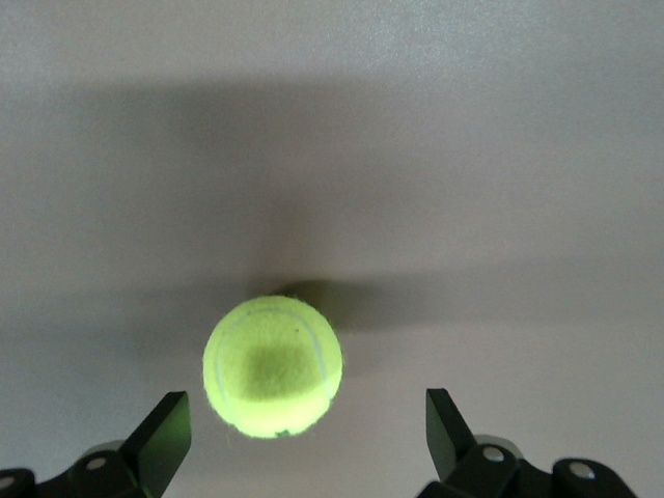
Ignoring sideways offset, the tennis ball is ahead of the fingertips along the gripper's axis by 11 millimetres.
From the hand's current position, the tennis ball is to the left.
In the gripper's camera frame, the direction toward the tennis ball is up.
